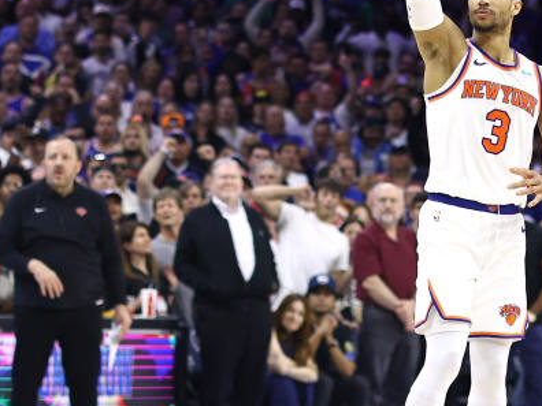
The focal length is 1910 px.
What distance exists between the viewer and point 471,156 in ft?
27.7

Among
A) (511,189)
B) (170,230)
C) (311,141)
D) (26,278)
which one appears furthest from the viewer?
(311,141)

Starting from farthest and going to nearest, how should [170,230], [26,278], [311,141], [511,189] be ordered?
[311,141]
[170,230]
[26,278]
[511,189]

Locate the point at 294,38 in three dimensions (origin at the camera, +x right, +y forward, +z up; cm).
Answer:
(28, 2202, 190)

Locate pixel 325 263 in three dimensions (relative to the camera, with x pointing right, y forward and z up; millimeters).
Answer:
(463, 16395, -516)

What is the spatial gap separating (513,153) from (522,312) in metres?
0.71

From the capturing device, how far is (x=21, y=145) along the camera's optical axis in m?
16.2

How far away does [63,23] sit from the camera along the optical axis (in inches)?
767

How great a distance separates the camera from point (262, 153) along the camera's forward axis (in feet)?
55.7

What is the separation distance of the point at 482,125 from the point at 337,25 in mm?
15296

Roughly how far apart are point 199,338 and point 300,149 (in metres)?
3.60

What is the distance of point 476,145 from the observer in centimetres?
844

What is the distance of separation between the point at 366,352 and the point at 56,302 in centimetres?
386

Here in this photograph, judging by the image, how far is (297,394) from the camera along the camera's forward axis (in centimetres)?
1573

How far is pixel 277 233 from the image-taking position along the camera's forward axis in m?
16.4

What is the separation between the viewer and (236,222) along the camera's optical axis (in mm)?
14895

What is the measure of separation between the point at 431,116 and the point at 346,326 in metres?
8.19

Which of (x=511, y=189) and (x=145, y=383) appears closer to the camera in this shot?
(x=511, y=189)

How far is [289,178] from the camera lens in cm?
1778

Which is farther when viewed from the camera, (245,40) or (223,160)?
(245,40)

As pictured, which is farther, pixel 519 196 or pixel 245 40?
pixel 245 40

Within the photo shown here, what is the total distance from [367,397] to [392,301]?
0.91 m

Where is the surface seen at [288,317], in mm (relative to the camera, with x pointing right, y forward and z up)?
(142, 15924, -956)
